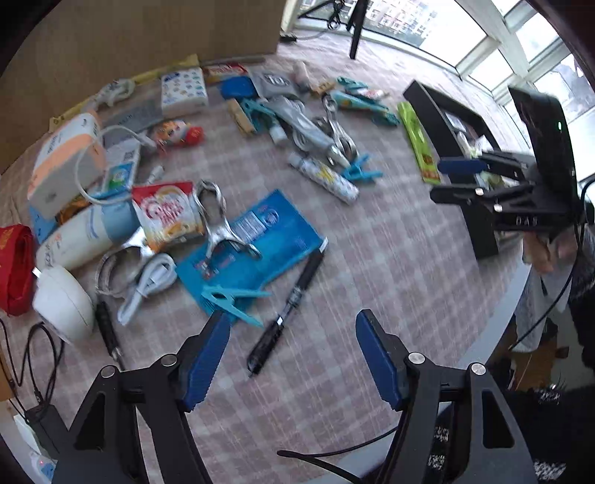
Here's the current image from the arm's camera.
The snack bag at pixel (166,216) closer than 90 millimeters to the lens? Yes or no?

no

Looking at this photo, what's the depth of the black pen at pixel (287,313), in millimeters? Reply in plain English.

From the viewpoint of this photo, the black pen at pixel (287,313) is 187 millimeters away.

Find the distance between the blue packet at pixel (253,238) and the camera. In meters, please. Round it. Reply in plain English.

Seen from the camera, the blue packet at pixel (253,238) lies at a depth of 0.20 meters.

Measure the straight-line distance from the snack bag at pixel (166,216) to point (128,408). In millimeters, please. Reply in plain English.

Going straight from the snack bag at pixel (166,216) to point (128,408) covers 150 millimeters.

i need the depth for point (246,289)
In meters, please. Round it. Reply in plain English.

The z-distance from the camera to point (246,289) is 0.18 meters.

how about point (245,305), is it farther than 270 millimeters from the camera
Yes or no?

no

